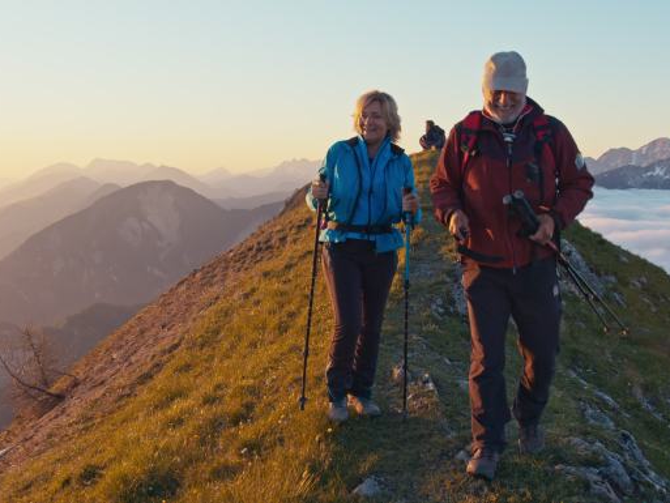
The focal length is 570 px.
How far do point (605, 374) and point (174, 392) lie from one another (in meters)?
10.4

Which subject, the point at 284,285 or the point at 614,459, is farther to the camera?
the point at 284,285

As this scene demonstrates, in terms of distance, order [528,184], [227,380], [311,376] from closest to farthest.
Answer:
1. [528,184]
2. [311,376]
3. [227,380]

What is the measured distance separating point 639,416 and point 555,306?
28.1 feet

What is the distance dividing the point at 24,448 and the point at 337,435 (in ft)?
40.0

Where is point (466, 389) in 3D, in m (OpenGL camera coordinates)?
(2.17, -2.27, -9.35)

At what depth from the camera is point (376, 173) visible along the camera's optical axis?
7209 mm

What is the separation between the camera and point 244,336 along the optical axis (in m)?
15.0

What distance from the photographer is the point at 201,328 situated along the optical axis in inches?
697

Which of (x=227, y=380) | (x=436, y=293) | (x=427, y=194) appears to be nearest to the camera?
(x=227, y=380)

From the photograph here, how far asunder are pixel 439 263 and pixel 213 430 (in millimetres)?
9580

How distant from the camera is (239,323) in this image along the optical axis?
15.9 meters

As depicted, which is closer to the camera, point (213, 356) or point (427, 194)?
point (213, 356)

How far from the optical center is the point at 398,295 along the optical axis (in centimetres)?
1437

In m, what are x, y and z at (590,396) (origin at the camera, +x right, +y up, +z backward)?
(5.23, -2.96, -11.65)

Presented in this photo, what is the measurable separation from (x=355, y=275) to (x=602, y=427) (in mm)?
4498

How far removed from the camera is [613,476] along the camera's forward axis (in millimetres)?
6695

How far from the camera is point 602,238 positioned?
83.8 feet

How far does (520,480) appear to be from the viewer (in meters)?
6.26

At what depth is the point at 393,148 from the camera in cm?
735

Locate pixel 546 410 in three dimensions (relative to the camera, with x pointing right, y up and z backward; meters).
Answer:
(3.39, -2.55, -9.13)

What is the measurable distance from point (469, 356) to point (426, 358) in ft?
4.62

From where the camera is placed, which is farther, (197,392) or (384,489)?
(197,392)
